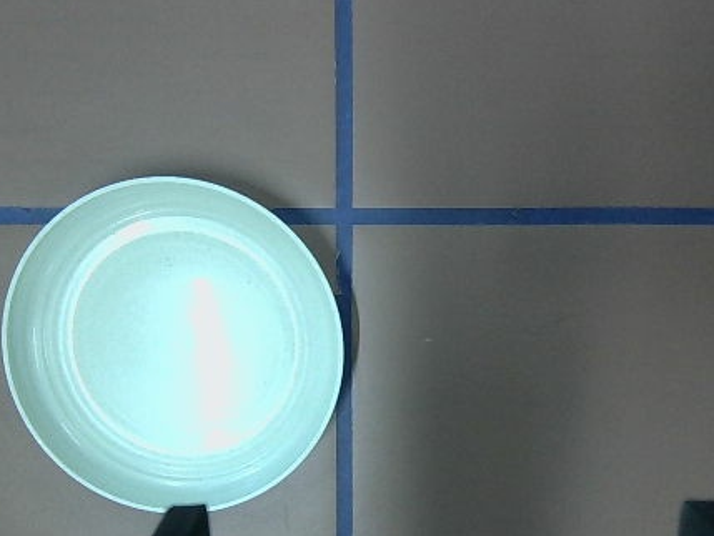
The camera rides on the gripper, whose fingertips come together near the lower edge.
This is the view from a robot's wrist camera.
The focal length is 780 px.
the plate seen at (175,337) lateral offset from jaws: 145 mm left.
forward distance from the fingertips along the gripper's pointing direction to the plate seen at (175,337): 306 mm.
